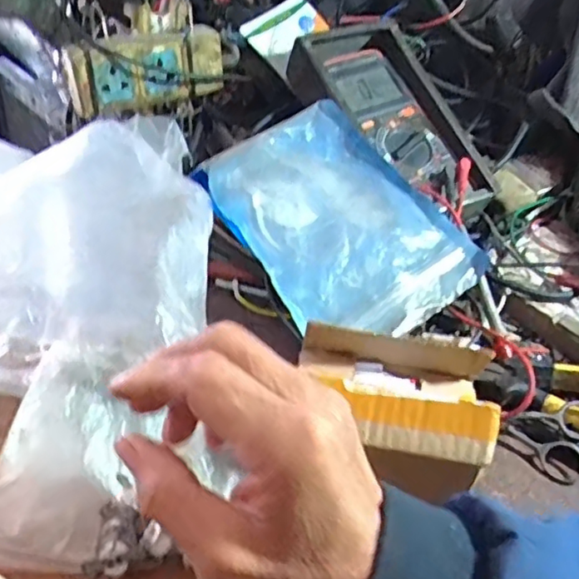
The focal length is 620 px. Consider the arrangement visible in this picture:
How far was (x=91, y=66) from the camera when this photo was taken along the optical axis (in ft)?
1.687

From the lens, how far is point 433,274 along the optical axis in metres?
0.473

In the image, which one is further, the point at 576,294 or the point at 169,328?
the point at 576,294

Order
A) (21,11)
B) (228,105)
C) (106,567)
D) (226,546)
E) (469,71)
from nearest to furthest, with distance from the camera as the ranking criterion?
(226,546), (106,567), (21,11), (228,105), (469,71)

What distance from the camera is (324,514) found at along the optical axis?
217 millimetres

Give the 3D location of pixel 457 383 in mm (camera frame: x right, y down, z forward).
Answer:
(102, 57, 377)

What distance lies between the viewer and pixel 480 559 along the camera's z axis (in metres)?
0.239

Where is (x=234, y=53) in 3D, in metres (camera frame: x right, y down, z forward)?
(-0.055, -0.236, 0.619)

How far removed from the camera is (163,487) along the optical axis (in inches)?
9.06

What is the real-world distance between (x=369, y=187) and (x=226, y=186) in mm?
116

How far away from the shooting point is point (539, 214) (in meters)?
0.619

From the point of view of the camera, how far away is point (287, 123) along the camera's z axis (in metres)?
0.515

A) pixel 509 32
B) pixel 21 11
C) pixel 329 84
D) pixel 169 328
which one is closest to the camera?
pixel 169 328

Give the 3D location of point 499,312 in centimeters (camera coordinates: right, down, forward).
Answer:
(16.9, 1.8, 49.8)

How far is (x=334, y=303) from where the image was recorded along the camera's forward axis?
0.451 metres

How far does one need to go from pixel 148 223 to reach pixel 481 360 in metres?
0.217

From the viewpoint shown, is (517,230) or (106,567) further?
(517,230)

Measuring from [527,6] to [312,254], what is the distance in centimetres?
54.6

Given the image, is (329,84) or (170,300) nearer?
(170,300)

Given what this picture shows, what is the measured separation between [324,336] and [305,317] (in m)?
0.072

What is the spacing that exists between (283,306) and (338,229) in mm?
86

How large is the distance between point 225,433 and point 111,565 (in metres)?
0.132

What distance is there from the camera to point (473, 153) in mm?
567
